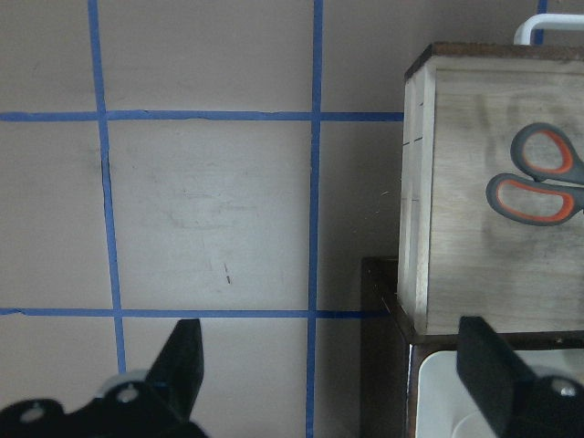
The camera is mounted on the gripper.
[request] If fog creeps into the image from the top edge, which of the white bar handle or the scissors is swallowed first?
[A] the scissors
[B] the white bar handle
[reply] [B]
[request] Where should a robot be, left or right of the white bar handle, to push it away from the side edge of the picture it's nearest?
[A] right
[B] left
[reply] [A]
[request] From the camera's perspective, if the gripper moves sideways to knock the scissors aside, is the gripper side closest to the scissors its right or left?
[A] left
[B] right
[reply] [B]
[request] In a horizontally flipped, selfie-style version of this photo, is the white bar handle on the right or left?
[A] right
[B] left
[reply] [B]
